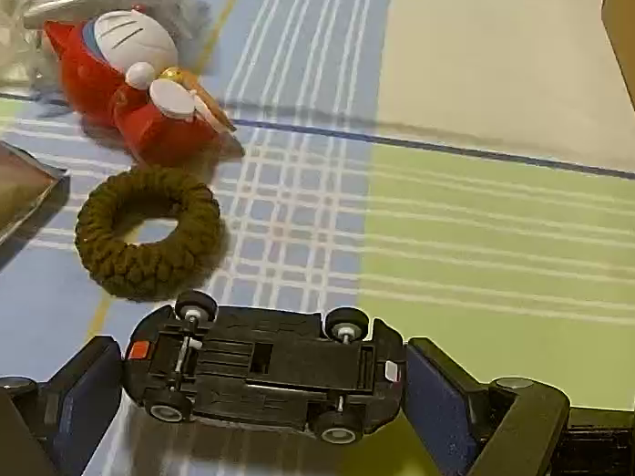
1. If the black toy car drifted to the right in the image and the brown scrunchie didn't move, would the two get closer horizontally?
No.
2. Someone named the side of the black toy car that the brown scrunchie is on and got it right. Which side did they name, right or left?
Left.
